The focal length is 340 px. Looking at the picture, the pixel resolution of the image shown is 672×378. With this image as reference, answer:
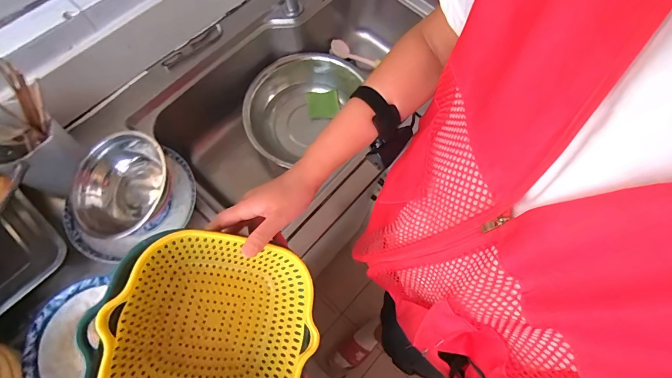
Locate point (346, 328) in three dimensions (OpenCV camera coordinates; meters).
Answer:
(0.039, 0.526, 1.279)

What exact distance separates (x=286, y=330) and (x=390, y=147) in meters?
0.273

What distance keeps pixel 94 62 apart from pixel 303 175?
0.565 metres

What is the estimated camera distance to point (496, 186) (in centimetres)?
28.3

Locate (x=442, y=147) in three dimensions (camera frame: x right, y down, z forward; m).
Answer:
(0.116, -0.046, 0.371)

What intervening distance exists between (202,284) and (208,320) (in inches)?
1.75

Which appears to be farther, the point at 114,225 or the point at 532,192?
the point at 114,225

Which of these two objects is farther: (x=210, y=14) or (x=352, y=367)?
(x=352, y=367)

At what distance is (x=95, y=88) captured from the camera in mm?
710

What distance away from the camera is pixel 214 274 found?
43.8 cm

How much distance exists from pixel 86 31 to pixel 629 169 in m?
0.813

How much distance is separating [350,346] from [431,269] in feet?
3.186

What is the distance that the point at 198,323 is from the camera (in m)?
0.419

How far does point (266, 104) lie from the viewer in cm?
94.2

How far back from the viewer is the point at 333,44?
0.980 metres

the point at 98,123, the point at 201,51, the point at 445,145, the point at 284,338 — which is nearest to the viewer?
the point at 445,145

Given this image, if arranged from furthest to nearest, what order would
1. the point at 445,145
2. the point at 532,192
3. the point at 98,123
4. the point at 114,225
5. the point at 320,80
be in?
the point at 320,80
the point at 98,123
the point at 114,225
the point at 445,145
the point at 532,192

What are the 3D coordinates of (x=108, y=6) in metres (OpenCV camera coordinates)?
(-0.418, -0.336, 0.627)

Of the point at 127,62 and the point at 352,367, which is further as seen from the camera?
the point at 352,367

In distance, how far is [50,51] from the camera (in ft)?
1.980

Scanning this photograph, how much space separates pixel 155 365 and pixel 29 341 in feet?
0.976

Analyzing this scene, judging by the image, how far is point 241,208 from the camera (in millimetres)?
396

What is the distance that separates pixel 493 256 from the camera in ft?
0.940
